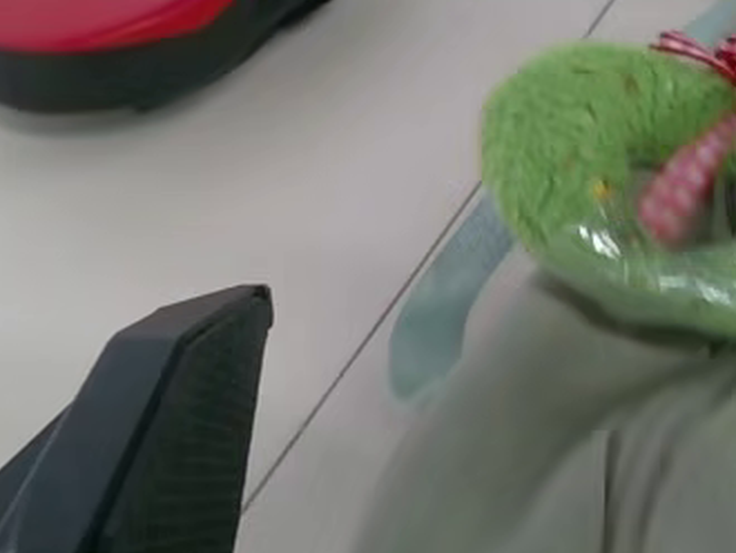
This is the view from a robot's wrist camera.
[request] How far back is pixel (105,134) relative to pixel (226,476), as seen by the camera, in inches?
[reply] 14.4 inches
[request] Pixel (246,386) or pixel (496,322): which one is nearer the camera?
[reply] pixel (246,386)
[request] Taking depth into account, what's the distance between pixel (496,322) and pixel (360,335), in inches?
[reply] 6.5 inches
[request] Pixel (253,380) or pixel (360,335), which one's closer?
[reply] pixel (253,380)
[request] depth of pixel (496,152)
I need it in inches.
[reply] 6.3 inches
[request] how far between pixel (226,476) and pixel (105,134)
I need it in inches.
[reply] 15.5 inches
